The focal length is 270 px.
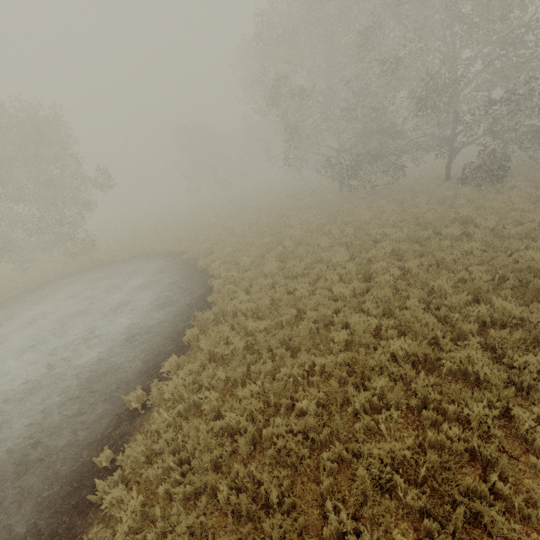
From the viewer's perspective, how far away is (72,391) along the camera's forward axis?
753 cm

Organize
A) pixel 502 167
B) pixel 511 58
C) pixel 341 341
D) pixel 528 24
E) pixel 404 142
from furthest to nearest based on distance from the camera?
pixel 404 142 > pixel 502 167 > pixel 511 58 > pixel 528 24 > pixel 341 341

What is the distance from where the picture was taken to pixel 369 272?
969 centimetres

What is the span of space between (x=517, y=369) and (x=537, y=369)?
11.3 inches

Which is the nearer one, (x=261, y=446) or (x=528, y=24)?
(x=261, y=446)

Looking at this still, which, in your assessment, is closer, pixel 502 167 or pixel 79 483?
pixel 79 483

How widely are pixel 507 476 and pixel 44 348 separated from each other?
13479 millimetres

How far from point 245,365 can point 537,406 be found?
549 cm

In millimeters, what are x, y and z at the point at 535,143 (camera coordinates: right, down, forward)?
(17706, -8473, 18016)

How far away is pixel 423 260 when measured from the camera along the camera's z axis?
9.78 metres

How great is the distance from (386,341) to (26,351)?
12801 millimetres

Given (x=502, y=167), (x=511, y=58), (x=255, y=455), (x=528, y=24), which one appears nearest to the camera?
(x=255, y=455)

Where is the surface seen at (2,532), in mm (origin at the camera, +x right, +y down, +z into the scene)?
(-4462, 4392, 4512)

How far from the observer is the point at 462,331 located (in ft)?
20.3

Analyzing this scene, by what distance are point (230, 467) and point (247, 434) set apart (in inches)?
22.7

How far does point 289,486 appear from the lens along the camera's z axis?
4184mm

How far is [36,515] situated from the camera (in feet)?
15.2

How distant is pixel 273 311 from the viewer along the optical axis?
28.7 ft

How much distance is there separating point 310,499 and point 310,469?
461 millimetres

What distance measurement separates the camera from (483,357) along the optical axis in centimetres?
515
